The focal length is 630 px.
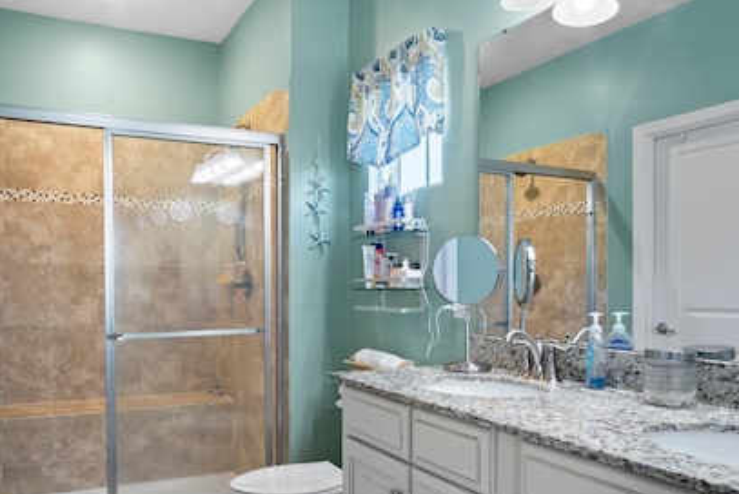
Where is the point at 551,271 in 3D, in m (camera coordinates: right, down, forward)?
(0.56, 0.08, 2.00)

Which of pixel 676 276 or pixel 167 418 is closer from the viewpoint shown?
pixel 676 276

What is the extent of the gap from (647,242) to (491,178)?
2.13 feet

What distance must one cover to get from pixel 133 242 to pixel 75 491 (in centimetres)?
154

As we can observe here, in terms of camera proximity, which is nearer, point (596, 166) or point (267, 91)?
point (596, 166)

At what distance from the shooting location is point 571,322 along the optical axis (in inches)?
75.4

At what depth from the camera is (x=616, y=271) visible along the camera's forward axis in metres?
1.79

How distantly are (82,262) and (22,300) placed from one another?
15.3 inches

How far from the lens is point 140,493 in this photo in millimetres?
2756

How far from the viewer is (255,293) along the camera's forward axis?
306 centimetres

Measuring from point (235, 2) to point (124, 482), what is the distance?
101 inches

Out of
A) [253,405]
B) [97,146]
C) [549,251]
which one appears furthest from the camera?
[97,146]

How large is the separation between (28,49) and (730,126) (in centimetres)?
355

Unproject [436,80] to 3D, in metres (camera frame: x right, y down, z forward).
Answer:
(0.24, -0.61, 2.37)

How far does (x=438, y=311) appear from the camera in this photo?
2.46 m

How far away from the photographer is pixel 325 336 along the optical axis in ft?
10.1

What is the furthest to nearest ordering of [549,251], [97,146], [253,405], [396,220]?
[97,146]
[253,405]
[396,220]
[549,251]

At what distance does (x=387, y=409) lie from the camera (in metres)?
1.78

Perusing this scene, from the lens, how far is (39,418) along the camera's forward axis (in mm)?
3228

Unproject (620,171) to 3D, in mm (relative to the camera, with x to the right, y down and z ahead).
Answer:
(686, -204, 1791)

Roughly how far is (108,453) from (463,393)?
1.70 m

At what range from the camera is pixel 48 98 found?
11.7ft

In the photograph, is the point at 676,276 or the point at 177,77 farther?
the point at 177,77
